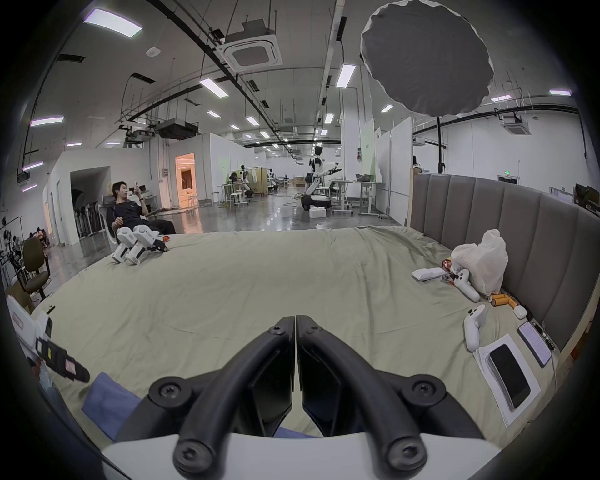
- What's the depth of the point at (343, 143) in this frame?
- Somewhere near 5086 millimeters.
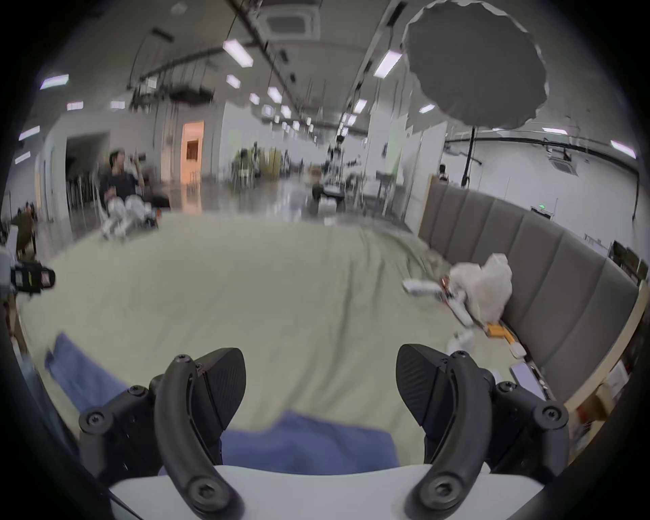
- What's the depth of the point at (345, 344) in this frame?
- Somewhere near 357 millimeters.
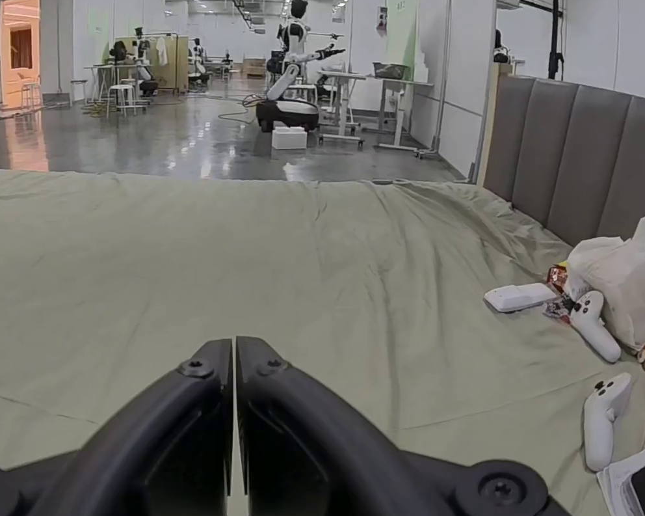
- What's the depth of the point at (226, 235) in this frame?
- Somewhere near 685 millimeters.
